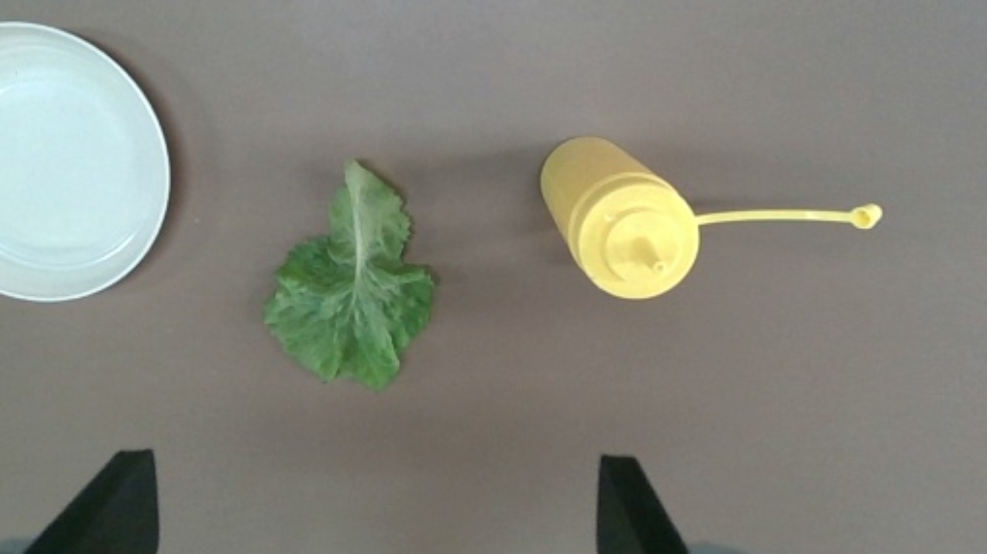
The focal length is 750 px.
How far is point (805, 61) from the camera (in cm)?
51.5
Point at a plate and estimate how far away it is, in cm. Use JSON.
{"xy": [31, 173], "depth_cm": 54.4}
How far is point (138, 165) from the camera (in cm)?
53.8
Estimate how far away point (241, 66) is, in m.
0.528
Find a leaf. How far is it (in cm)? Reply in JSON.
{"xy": [346, 308], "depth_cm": 54.8}
